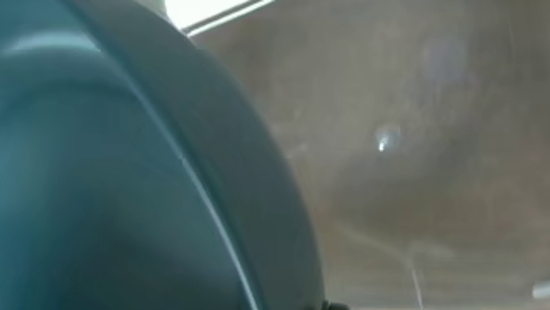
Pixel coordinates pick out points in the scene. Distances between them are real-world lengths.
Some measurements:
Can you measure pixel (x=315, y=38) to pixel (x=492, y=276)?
5.3 inches
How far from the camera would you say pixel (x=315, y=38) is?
10.5 inches
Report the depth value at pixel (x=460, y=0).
8.9 inches
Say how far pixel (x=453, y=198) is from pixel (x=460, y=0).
3.3 inches
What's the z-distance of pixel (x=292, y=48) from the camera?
10.8 inches
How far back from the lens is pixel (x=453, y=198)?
9.3 inches
